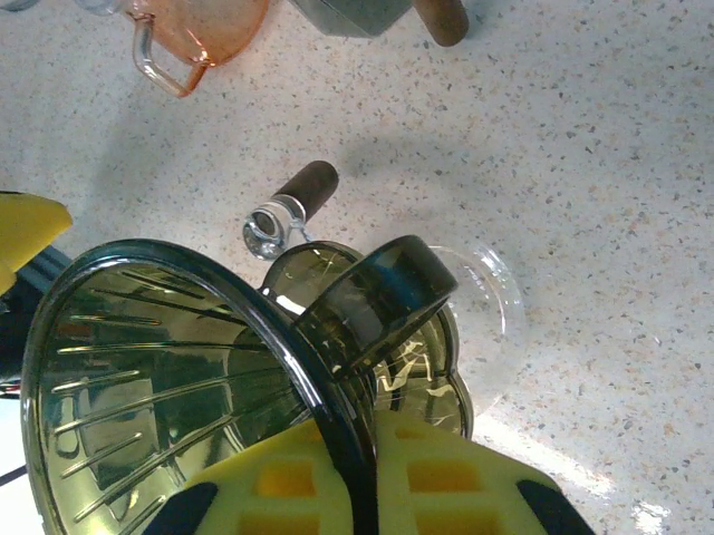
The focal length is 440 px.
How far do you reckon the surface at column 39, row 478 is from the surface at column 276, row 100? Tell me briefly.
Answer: I'd say 25.8 centimetres.
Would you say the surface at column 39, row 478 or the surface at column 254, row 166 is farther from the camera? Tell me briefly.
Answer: The surface at column 254, row 166 is the farther one.
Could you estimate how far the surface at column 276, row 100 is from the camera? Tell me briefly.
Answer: I'd estimate 30.2 centimetres.
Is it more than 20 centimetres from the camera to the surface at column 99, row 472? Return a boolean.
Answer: false
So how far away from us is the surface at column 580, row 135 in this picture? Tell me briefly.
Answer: Around 22.0 centimetres.
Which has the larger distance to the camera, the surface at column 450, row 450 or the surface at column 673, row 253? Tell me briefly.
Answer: My answer is the surface at column 673, row 253.
